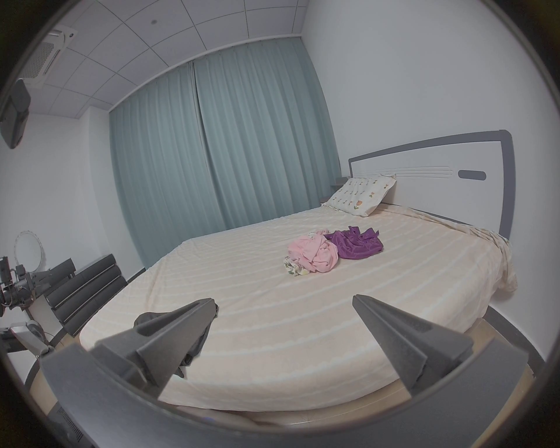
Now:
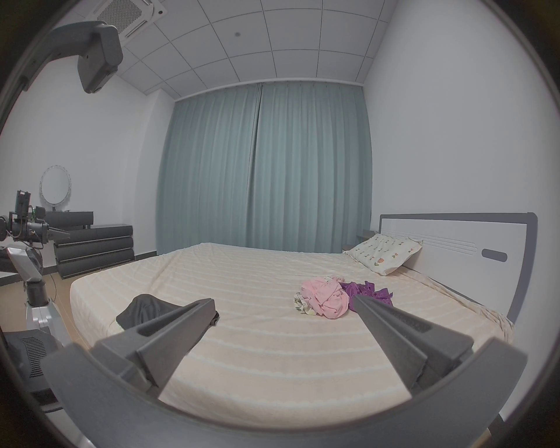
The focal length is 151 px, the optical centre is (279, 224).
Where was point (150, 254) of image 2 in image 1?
[139, 273]
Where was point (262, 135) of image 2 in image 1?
[207, 113]
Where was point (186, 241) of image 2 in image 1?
[169, 247]
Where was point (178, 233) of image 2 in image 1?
[158, 242]
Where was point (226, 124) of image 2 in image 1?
[167, 114]
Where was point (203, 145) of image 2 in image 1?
[150, 145]
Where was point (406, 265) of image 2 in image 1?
[385, 201]
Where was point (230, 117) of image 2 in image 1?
[169, 106]
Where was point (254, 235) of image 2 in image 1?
[231, 216]
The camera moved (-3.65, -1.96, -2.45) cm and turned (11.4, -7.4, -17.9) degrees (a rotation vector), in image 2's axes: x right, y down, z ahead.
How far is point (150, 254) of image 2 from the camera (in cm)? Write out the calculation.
In image 1: (139, 273)
Lens distortion: too large to triangulate
Depth by eye ≈ 205.5 cm
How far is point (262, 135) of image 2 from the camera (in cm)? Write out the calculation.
In image 1: (207, 113)
Lens distortion: too large to triangulate
Depth by eye ≈ 191.7 cm
